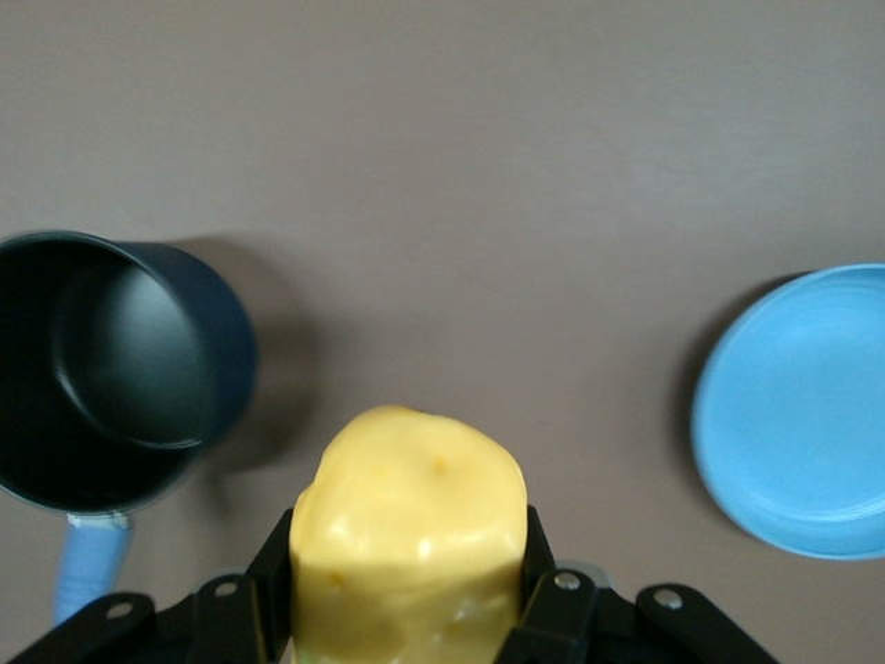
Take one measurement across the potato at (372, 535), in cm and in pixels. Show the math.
Actual size ≈ 5.7 cm
Opposite edges: (289, 535), (526, 535)
Size in the image = 526 − 289 = 237 px
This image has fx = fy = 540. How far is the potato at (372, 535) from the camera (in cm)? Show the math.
Distance = focal length × actual size ÷ size in the image = 540 × 5.7 ÷ 237 = 13.0 cm
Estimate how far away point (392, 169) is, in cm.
35.7
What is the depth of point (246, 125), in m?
0.358
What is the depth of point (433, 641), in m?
0.119
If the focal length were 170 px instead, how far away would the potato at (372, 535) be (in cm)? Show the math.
Distance = focal length × actual size ÷ size in the image = 170 × 5.7 ÷ 237 = 4.1 cm
